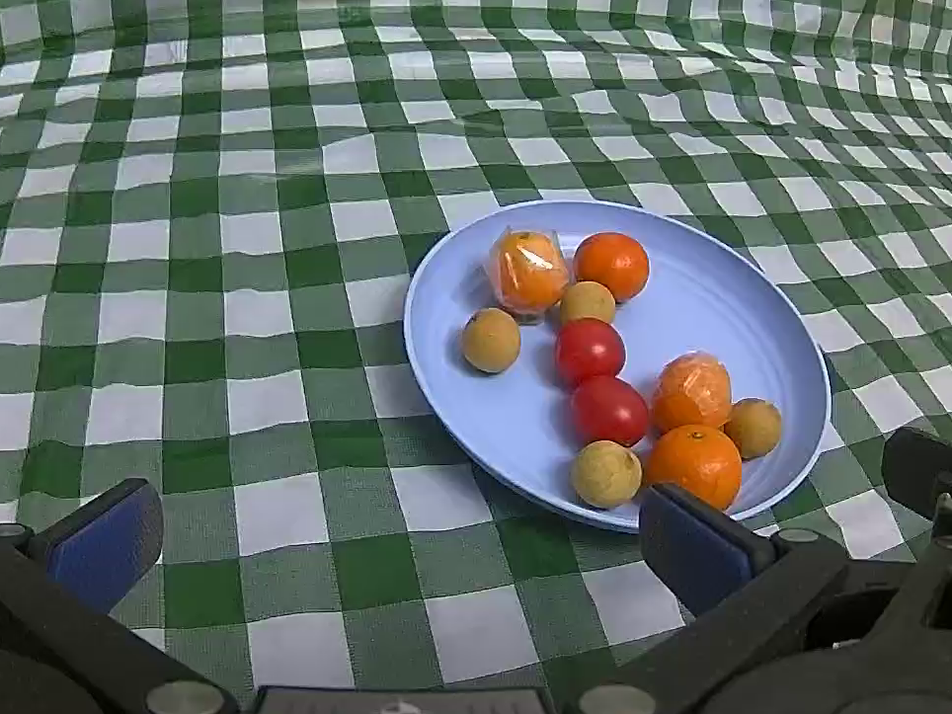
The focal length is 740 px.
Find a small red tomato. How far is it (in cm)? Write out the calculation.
Pixel: (609, 410)
Endpoints: (572, 411), (648, 411)
Apparent span = 648 - 572 = 76 px
Actual span ≈ 3.2 cm
Distance = focal length × actual span / apparent span = 740 × 3.2 / 76 = 31.2 cm
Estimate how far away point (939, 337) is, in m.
0.371
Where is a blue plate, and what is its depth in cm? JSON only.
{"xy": [702, 298], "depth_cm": 36.9}
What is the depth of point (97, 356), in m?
0.317
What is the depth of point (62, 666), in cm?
6.2
